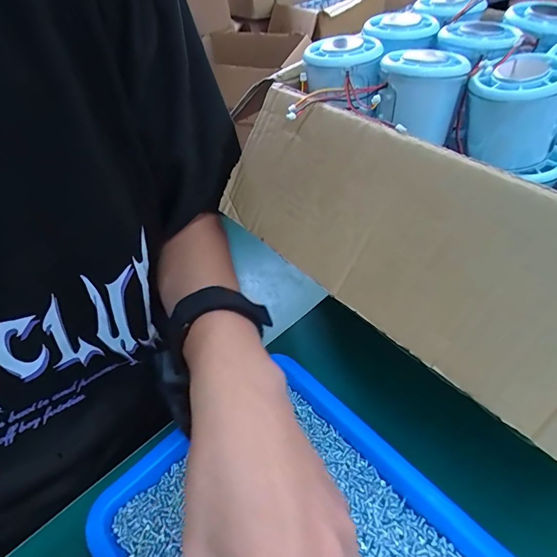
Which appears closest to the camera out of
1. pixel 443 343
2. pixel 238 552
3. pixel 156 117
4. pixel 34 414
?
pixel 238 552

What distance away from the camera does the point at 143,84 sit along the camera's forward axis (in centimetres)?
21.4

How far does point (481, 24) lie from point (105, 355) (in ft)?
1.228

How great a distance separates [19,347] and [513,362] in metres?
0.286

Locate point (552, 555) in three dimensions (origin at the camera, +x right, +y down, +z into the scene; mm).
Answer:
(162, 164, 232)

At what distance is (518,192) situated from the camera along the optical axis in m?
0.189

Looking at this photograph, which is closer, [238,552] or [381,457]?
[238,552]

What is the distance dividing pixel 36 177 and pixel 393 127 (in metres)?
0.194

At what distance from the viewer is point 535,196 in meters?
0.184

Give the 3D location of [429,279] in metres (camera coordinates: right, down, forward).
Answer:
(0.084, 0.001, 0.218)

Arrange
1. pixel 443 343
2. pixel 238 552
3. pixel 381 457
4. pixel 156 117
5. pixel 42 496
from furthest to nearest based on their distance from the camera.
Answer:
1. pixel 42 496
2. pixel 381 457
3. pixel 156 117
4. pixel 443 343
5. pixel 238 552

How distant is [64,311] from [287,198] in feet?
0.542

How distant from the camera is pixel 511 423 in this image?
188mm

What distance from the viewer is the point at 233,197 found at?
308 millimetres

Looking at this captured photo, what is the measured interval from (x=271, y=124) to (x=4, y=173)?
0.171 m

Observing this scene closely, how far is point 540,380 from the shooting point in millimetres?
183

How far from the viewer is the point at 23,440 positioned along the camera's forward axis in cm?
28.7

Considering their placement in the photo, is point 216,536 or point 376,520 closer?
point 216,536

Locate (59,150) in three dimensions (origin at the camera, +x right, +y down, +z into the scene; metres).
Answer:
(-0.109, -0.064, 0.195)

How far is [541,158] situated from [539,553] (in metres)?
0.251

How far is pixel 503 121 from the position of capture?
0.821 feet

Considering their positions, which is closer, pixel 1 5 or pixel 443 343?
pixel 1 5

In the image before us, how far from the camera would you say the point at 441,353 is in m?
0.206
